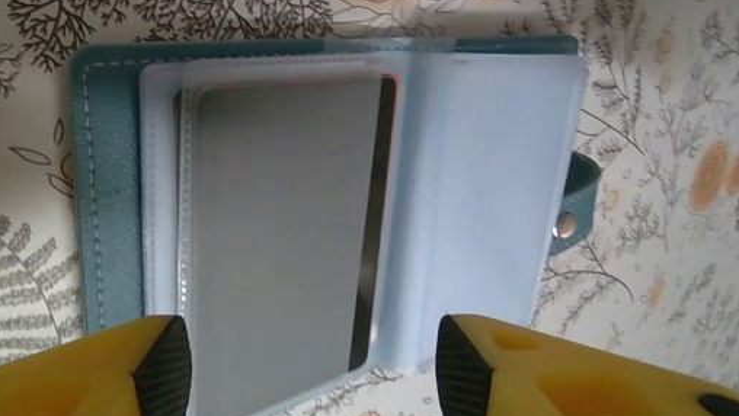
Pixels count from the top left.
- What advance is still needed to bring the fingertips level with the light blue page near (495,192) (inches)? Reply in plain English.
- In the gripper's forward direction, the gap from the tips to the light blue page near (495,192) measures 3 in.
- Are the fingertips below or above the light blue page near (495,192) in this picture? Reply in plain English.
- The fingertips appear below the light blue page near (495,192) in the picture.
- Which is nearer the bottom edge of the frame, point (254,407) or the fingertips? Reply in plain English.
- Point (254,407) is closer to the bottom edge than the fingertips.
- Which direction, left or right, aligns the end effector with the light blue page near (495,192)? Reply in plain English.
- With respect to the fingers, the light blue page near (495,192) is located on the right.
